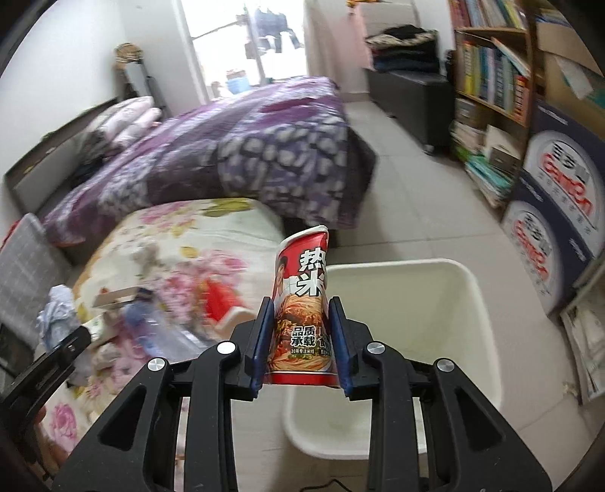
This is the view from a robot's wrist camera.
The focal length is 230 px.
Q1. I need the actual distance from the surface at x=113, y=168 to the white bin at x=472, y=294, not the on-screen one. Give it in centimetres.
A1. I'd say 142.2 centimetres.

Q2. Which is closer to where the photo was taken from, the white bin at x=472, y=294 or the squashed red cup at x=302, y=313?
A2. The nearer one is the squashed red cup.

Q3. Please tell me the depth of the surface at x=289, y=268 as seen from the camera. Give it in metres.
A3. Close to 0.118 metres.

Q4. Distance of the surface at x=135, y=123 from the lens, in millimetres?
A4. I'd estimate 1308 millimetres.

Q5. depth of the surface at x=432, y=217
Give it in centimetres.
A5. Around 69.7 centimetres.

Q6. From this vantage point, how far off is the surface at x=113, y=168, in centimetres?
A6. Roughly 85.7 centimetres.

